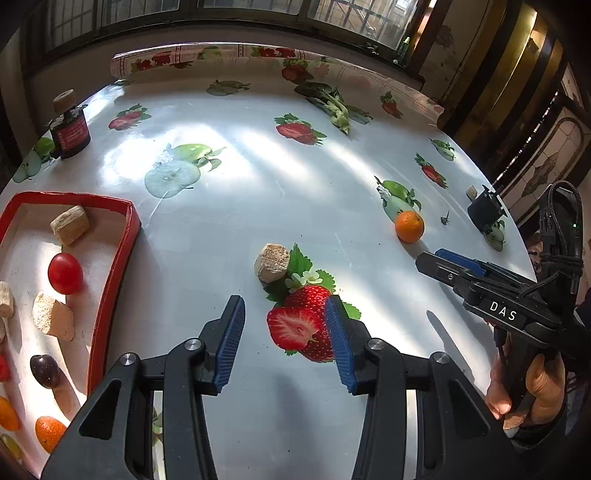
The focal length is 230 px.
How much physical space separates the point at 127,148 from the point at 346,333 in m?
0.302

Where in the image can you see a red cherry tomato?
[65,273]

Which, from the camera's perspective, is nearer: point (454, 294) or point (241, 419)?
point (241, 419)

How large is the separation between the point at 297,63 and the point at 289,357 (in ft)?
1.823

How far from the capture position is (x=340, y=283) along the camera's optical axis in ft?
0.607

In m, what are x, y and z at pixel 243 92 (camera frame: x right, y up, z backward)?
(-0.076, 0.284, -0.358)

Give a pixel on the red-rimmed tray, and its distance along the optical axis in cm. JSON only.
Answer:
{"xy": [114, 273], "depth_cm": 11.9}

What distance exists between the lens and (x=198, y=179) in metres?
0.213

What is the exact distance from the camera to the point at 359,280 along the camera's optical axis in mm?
190

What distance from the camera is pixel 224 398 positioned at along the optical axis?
119mm

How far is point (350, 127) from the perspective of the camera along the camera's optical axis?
0.357 meters

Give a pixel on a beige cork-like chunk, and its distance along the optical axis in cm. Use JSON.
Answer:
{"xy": [272, 262], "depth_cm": 16.1}

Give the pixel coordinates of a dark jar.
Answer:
(70, 129)

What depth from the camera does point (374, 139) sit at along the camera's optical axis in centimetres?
35.6

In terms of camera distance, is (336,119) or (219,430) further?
(336,119)

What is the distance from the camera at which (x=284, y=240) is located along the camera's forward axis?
19.6 centimetres

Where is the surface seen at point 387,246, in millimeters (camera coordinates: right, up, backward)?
(107, -4, -220)

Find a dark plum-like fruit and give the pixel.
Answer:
(45, 370)

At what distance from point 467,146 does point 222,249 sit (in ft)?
4.803

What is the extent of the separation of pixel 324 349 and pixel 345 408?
51 mm

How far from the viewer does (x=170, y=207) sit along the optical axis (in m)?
0.188

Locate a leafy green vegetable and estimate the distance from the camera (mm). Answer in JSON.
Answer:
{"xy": [328, 101], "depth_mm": 365}

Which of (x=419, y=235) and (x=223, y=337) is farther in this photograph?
(x=419, y=235)
